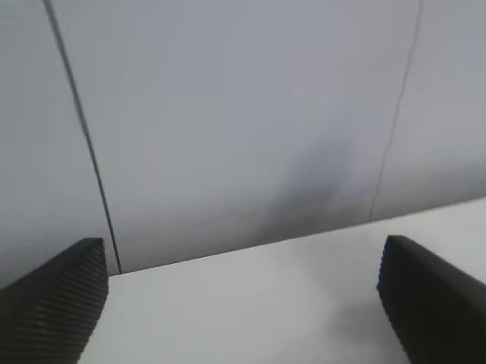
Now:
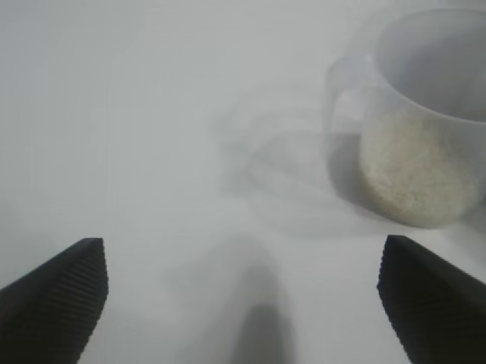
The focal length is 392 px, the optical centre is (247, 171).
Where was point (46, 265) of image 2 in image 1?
on the gripper
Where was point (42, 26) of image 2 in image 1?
out of view
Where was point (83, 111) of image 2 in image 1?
out of view
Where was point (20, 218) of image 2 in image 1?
out of view
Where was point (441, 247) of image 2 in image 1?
out of view
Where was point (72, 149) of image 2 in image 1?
out of view
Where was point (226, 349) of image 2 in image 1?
out of view
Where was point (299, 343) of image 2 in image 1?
out of view
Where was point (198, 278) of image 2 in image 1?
out of view
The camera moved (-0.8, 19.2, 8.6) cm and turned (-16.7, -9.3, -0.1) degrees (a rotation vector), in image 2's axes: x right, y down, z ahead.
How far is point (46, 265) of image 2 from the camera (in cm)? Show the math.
Same point in image 1: it moves with the camera, so can't triangulate
Depth by eye ≈ 10.0 cm
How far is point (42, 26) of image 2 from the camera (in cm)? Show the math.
Same point in image 1: out of view, so can't triangulate
Depth by eye ≈ 35.0 cm
